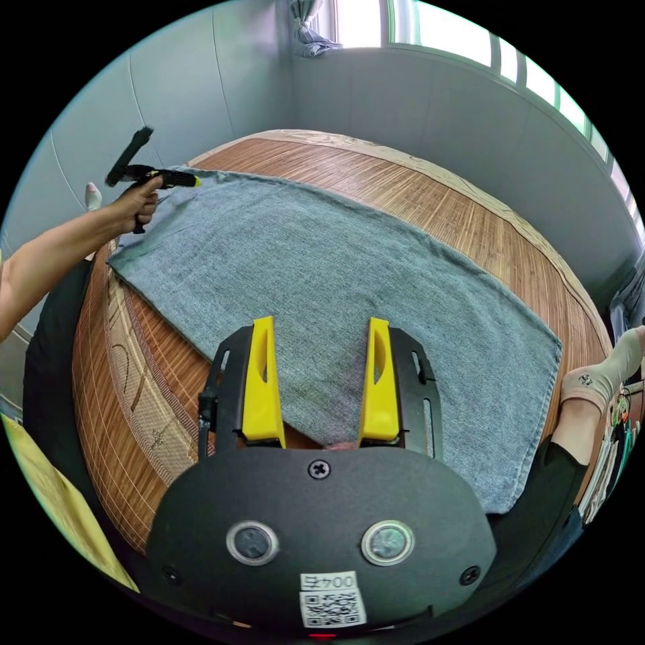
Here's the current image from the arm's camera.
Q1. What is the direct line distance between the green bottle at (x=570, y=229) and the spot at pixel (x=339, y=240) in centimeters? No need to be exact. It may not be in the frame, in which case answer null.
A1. null

Q2. jeans visible? (Y/N)
A2. Y.

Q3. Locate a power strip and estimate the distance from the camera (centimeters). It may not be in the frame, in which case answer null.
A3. null

Q4. The spot at pixel (x=318, y=272) to the spot at pixel (x=392, y=295), how far in centimeters? No need to be exact.
A4. 7

